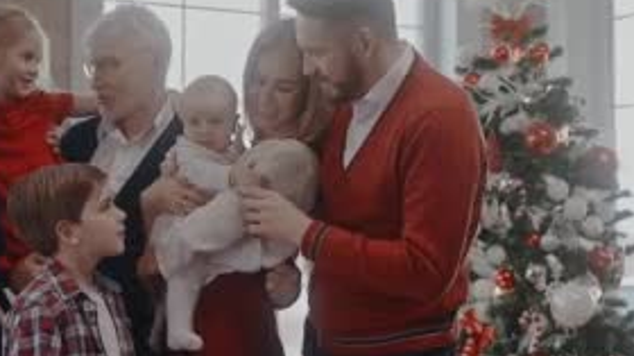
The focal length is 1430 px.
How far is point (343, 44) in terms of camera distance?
230 centimetres

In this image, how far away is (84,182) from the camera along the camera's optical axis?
2281 mm

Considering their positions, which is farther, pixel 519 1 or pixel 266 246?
pixel 519 1

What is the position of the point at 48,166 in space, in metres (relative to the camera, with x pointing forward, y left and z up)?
(2.35, 0.45, 0.02)

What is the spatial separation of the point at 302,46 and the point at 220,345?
51 cm

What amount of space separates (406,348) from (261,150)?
0.40 metres

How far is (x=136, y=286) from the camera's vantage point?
8.11 ft

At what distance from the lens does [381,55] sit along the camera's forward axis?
2334 millimetres

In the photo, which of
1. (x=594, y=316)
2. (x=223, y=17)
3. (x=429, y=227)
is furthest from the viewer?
(x=223, y=17)

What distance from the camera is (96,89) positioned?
2485 millimetres

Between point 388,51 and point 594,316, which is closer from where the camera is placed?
point 388,51

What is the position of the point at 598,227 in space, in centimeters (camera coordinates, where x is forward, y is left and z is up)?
(446, -86, -15)

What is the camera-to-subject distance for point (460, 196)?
2.25 m

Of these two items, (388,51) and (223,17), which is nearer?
(388,51)

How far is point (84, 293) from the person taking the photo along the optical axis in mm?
2288

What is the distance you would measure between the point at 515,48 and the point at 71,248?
2.54 meters

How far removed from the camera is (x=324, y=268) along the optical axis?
88.9 inches

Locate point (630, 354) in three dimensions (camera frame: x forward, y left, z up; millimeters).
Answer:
(4425, -948, -537)

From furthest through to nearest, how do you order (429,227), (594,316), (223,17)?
(223,17) > (594,316) > (429,227)

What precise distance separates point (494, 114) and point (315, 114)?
2153mm

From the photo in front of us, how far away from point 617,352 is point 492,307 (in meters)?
0.39

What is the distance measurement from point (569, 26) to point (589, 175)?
1580 mm

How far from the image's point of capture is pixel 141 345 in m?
2.45
